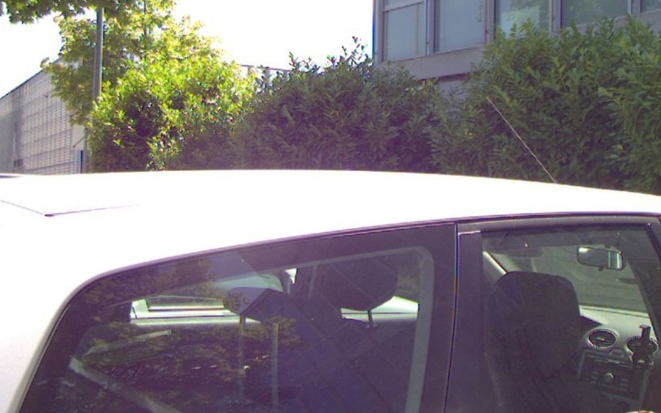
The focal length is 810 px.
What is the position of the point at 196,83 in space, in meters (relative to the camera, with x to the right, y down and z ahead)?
(-2.23, -1.98, 13.19)

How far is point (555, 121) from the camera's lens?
297 inches

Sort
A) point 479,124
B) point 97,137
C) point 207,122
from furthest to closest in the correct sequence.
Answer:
point 97,137, point 207,122, point 479,124

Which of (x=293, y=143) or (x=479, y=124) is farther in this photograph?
(x=293, y=143)

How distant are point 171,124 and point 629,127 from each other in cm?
778

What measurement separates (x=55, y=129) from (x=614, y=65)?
1772 inches

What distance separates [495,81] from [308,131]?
2.19 metres

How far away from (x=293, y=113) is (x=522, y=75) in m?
2.76

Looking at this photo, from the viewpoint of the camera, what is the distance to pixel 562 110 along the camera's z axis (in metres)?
7.43

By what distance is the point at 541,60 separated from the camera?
7532mm

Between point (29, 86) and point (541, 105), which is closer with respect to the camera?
point (541, 105)

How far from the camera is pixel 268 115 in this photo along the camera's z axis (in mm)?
9888

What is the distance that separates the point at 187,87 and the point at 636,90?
834 centimetres

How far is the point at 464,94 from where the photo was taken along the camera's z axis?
8436mm

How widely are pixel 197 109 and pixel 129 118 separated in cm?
158

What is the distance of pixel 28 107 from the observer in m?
53.8

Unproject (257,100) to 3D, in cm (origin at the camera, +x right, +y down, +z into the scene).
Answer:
(-92, -128, 1001)

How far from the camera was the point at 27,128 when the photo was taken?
53.9 m

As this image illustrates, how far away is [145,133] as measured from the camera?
12.4 m

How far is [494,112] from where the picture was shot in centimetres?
822

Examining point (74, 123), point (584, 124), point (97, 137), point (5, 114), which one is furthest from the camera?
point (5, 114)

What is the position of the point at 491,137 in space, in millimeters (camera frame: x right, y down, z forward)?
(1544, -649, 7947)

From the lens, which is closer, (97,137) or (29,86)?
(97,137)
